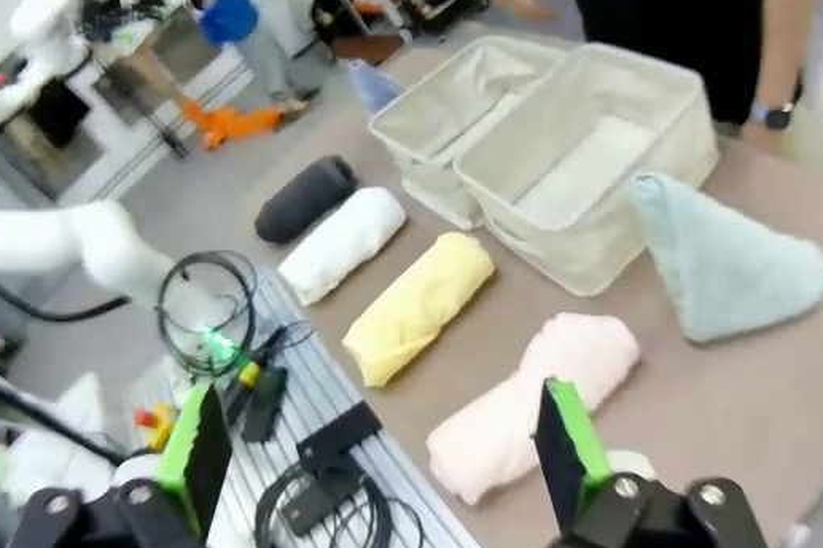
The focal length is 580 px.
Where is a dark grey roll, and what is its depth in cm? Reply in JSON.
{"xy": [328, 180], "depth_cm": 103.5}
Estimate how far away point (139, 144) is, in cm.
421.9
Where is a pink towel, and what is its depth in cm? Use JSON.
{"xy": [479, 450], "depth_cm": 53.1}
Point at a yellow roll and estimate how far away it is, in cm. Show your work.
Position in the image: (430, 292)
Edges: (359, 365), (480, 243)
Size in the image = √((480 - 359)² + (365 - 243)²) = 172 px
Actual size ≈ 21.7 cm
Depth = focal length · actual size / size in the image = 580 · 21.7 / 172 = 73.2 cm
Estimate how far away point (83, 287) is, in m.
3.683
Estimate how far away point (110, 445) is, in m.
1.091
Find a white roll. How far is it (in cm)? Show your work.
Position in the image: (357, 231)
Edges: (293, 287), (393, 198)
Size in the image = √((393 - 293)² + (287 - 198)²) = 134 px
Actual size ≈ 20.5 cm
Depth = focal length · actual size / size in the image = 580 · 20.5 / 134 = 88.7 cm
